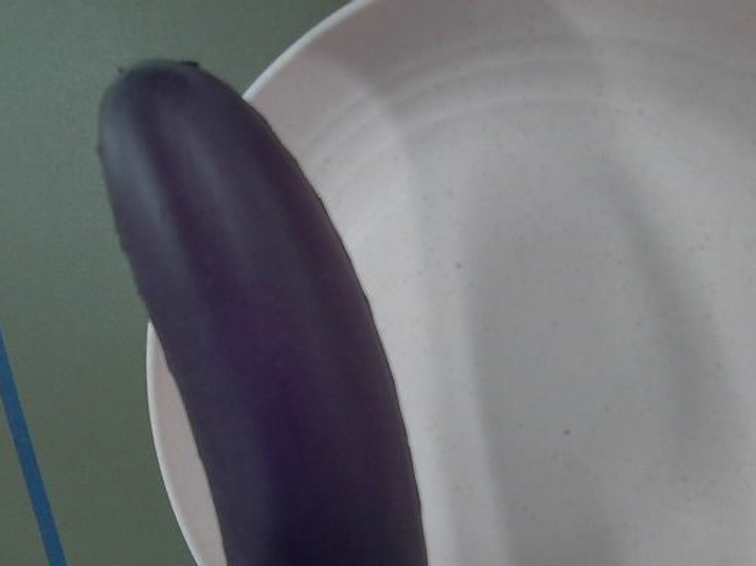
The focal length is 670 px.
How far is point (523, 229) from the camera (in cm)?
16.9
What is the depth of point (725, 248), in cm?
14.9
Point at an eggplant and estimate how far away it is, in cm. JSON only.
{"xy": [242, 267], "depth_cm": 9.6}
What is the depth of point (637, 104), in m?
0.153
